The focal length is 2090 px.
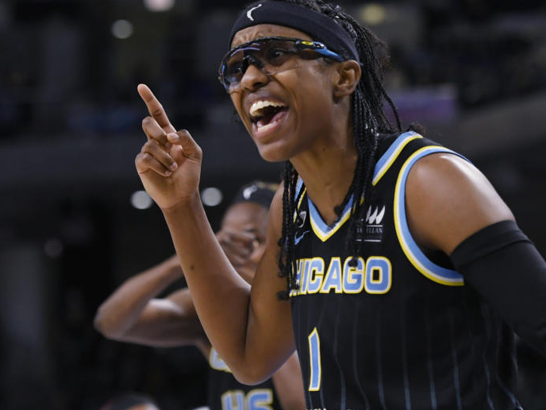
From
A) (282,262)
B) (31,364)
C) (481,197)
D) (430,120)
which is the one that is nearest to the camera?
(481,197)

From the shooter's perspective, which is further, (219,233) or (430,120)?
(430,120)

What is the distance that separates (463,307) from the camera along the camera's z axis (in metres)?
4.14

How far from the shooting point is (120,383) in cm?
3349

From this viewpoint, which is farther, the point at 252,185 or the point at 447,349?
the point at 252,185

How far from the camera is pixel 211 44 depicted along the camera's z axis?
141 feet

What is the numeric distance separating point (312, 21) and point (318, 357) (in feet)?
2.35

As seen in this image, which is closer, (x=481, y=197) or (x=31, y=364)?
(x=481, y=197)

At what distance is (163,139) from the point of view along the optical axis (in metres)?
4.74

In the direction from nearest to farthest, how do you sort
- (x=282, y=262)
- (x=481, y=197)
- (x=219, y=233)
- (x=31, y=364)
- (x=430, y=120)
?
(x=481, y=197) < (x=282, y=262) < (x=219, y=233) < (x=430, y=120) < (x=31, y=364)

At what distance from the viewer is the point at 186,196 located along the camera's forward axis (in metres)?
4.80

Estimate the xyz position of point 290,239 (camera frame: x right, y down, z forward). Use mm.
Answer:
(39, 78, 4753)

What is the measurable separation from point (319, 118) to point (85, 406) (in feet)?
92.7

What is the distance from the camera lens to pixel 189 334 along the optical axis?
348 inches

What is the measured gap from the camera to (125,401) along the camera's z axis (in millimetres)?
10715

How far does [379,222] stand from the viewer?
14.0 ft

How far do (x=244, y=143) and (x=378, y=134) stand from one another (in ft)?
93.3

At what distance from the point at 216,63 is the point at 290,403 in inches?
1339

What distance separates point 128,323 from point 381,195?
4415mm

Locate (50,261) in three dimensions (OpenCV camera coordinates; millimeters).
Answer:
(-4866, 1240, 45797)

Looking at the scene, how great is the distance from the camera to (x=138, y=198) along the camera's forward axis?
39515mm

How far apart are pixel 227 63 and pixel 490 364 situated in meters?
0.91

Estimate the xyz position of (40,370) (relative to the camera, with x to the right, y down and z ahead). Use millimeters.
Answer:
(-4195, 2980, 37717)
